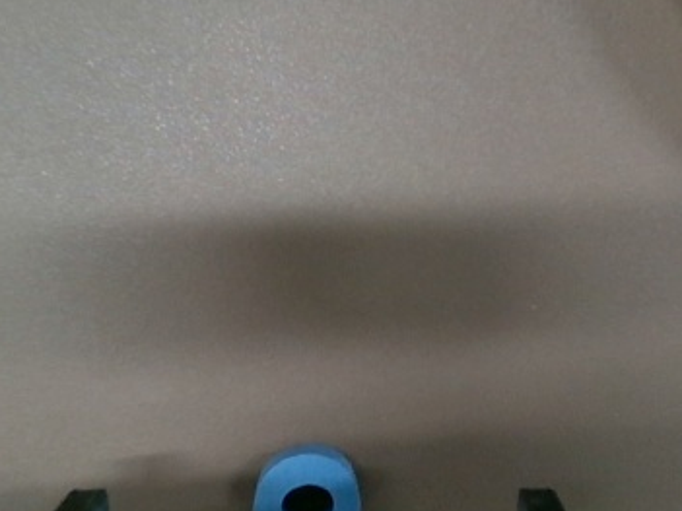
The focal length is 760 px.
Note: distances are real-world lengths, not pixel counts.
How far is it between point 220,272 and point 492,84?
7.7cm

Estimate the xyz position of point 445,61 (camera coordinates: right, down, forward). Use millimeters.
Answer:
(24, -45, 173)

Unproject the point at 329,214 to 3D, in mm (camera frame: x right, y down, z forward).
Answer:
(-3, -10, 174)

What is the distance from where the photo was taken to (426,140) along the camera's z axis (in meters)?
0.17

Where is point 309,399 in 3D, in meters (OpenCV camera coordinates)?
(-0.007, 0.034, 0.178)

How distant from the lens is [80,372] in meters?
0.17

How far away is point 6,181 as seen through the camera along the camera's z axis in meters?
0.17

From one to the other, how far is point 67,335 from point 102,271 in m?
0.02

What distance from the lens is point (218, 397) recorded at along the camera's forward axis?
0.18 m

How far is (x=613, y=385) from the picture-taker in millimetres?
182

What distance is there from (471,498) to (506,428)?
1.9cm

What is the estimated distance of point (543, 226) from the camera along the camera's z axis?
0.18 m

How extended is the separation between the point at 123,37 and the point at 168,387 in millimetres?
80

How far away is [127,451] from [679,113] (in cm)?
15.3

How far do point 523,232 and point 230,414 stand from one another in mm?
81

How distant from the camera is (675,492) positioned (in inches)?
7.33

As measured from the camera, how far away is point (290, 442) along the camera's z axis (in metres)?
0.18

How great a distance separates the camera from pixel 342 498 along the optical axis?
0.17 meters
